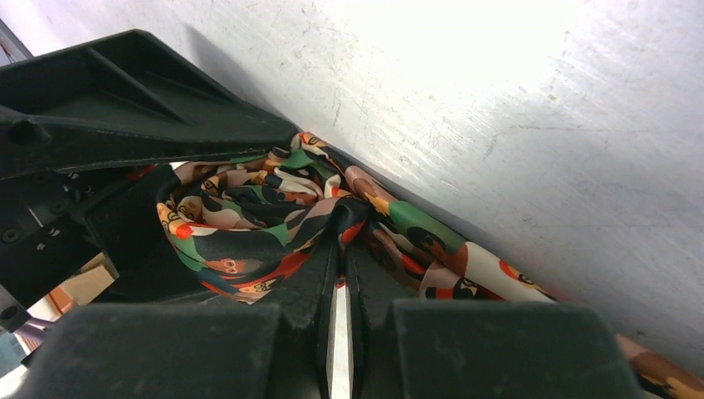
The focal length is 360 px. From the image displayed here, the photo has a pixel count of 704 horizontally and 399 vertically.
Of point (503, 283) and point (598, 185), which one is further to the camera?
point (503, 283)

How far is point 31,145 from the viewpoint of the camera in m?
0.107

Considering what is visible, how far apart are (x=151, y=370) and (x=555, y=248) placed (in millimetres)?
92

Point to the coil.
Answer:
(241, 229)

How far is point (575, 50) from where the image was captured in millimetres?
67

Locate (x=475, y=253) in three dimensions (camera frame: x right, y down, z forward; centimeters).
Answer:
(3.6, 1.5, 10.2)

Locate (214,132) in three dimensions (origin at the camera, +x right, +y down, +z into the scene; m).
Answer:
(-0.049, -0.024, 0.131)

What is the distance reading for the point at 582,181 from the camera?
0.078 m

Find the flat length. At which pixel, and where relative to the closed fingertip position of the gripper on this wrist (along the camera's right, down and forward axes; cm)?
(465, 262), offset (3.6, 0.0, -4.6)

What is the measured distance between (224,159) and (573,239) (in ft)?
0.378

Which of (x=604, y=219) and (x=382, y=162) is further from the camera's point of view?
(x=382, y=162)

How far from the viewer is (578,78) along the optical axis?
6.9cm

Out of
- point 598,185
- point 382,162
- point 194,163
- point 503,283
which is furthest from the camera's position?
point 194,163

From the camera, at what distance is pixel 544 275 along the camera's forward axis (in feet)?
0.320

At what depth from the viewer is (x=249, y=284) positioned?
0.402 feet

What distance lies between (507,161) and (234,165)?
104mm

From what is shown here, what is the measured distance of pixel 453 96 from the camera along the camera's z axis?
0.089 meters

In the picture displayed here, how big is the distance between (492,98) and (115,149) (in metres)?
0.116

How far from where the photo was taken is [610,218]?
78 mm
